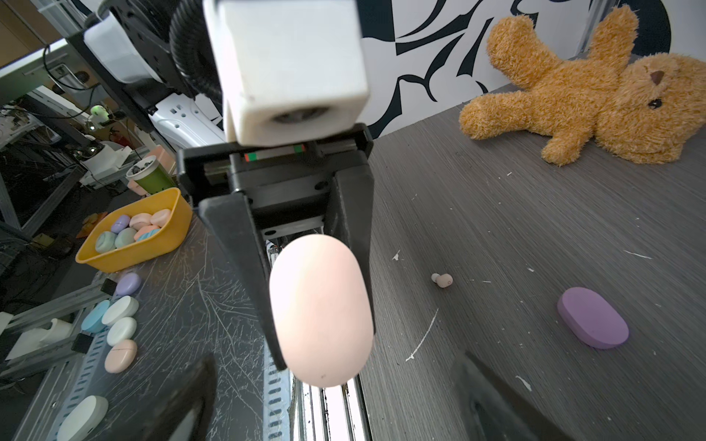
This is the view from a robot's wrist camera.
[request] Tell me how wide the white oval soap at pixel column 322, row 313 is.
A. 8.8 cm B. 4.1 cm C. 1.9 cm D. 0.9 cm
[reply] B. 4.1 cm
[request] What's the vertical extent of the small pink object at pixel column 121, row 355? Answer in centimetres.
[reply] 1.9 cm
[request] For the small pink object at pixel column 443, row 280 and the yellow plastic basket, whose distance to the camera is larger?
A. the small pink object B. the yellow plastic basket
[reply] B. the yellow plastic basket
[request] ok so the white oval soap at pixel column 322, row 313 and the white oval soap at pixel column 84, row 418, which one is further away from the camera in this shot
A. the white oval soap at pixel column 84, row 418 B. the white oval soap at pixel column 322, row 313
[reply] A. the white oval soap at pixel column 84, row 418
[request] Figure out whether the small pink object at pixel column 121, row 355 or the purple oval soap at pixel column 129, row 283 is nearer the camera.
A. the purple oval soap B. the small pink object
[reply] B. the small pink object
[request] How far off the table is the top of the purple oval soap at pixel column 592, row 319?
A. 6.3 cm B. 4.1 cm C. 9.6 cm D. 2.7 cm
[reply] D. 2.7 cm
